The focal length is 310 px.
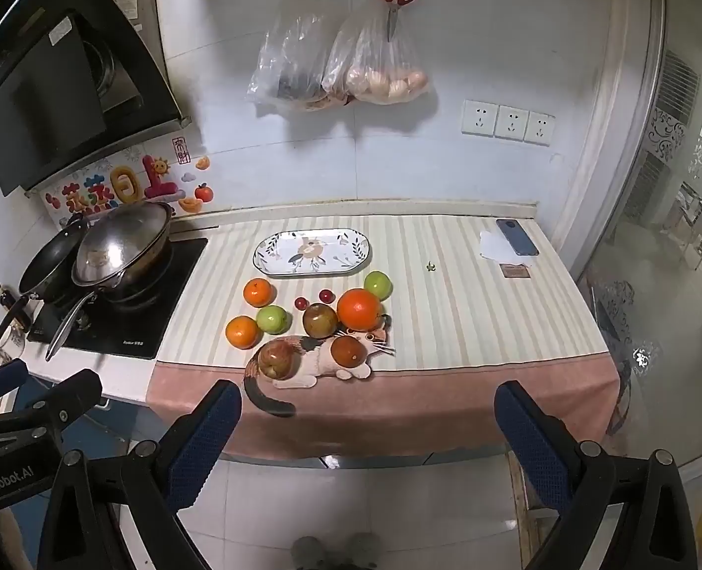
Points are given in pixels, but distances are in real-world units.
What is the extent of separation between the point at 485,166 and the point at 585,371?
1.885 ft

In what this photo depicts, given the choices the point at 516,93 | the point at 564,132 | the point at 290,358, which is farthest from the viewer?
the point at 564,132

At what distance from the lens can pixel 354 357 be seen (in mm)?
515

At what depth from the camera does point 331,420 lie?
47.2cm

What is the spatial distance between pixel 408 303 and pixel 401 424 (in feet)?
0.82

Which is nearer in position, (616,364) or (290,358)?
(290,358)

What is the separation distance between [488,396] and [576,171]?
0.65 metres

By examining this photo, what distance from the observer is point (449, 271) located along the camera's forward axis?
0.68 m

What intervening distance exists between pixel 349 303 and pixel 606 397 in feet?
2.00

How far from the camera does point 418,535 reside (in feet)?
2.75

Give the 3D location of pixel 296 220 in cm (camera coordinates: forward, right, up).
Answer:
(85.6, -15.5, 18.3)

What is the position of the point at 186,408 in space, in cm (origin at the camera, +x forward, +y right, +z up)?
(48.4, -31.1, -22.6)

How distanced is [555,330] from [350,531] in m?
0.99

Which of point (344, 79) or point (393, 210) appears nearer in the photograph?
point (344, 79)

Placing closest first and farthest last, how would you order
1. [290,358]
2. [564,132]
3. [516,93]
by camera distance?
[290,358], [516,93], [564,132]

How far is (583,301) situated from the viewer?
0.60 metres

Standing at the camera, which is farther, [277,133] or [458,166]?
[458,166]

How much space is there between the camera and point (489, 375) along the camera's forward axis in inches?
19.53

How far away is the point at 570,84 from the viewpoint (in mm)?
506

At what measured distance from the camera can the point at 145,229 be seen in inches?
24.44

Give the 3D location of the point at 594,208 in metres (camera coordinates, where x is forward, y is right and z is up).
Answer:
(0.628, 0.663, 0.220)

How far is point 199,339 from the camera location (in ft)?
1.93

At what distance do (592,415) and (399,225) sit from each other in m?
0.70
